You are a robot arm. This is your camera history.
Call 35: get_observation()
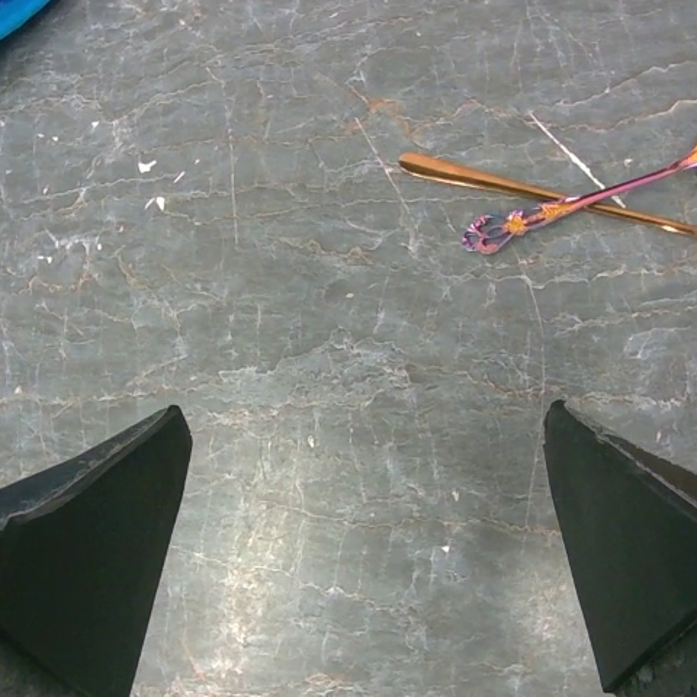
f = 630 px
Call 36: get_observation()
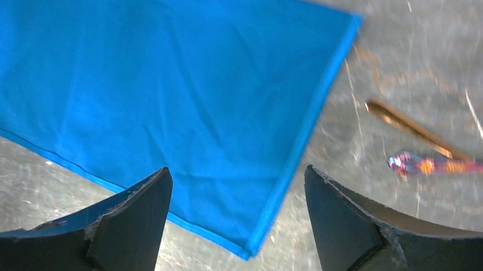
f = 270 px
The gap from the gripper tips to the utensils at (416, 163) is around 15.7 cm.
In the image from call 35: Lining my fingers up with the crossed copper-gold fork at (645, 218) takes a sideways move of 13.0 cm to the right.
